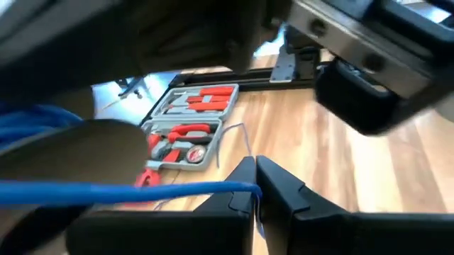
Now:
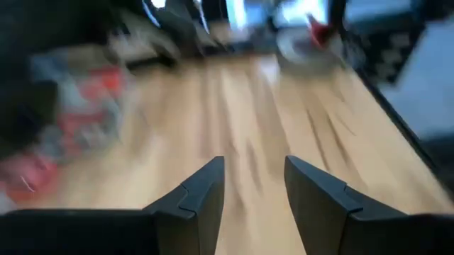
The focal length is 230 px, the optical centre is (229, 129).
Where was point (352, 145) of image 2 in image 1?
out of view
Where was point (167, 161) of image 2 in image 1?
hidden
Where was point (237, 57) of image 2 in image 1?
hidden
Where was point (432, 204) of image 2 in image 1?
out of view
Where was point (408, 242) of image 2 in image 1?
on the gripper
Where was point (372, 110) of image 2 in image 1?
out of view
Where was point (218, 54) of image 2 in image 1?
hidden
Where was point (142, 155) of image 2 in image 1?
hidden
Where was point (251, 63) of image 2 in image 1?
hidden
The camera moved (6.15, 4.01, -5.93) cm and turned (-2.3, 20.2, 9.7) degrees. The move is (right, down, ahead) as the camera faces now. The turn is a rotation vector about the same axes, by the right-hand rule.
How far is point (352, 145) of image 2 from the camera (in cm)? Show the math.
In image 1: out of view, so can't triangulate
Depth: about 37.5 cm
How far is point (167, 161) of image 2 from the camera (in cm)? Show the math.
In image 1: hidden, so can't triangulate
Depth: about 40.5 cm
